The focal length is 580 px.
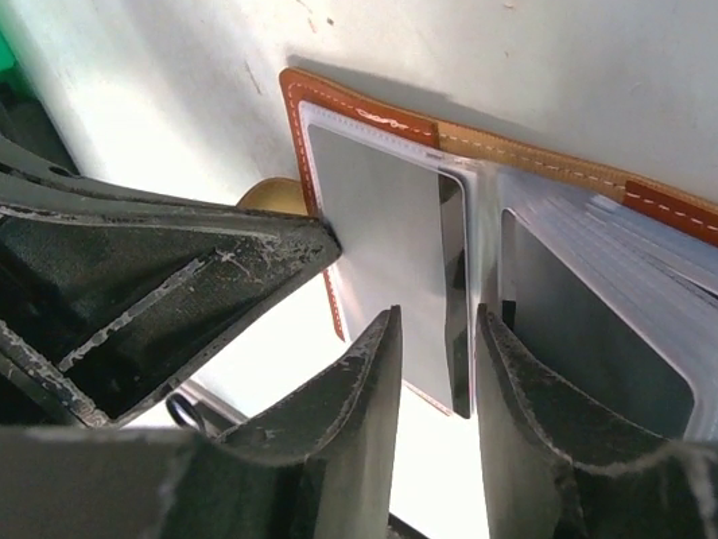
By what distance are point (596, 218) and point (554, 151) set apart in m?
0.016

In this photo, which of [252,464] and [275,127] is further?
[275,127]

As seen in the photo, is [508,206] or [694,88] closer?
[694,88]

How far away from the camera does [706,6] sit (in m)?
0.076

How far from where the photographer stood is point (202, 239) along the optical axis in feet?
0.567

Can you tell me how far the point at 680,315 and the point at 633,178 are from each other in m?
0.026

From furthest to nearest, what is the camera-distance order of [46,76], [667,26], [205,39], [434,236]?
1. [46,76]
2. [205,39]
3. [434,236]
4. [667,26]

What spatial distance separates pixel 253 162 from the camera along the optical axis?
211 mm

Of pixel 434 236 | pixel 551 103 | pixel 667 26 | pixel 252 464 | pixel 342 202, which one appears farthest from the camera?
pixel 342 202

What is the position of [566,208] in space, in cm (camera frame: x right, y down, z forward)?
(4.1, -1.2, 10.9)

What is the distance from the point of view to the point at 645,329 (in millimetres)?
94

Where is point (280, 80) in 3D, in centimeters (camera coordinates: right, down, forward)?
(-2.1, -5.2, 16.4)

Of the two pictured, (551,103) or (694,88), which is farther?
(551,103)

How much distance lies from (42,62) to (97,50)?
0.089 meters

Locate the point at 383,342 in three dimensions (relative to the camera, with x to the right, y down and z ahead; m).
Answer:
(0.005, 0.015, 0.119)

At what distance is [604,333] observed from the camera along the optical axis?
0.107 metres

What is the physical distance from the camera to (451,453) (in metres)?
0.222

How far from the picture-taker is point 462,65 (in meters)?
0.117

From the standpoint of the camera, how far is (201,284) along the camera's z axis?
17.7cm

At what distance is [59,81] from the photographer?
0.326m

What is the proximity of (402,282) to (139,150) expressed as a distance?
0.597 feet

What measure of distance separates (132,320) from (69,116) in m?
0.226
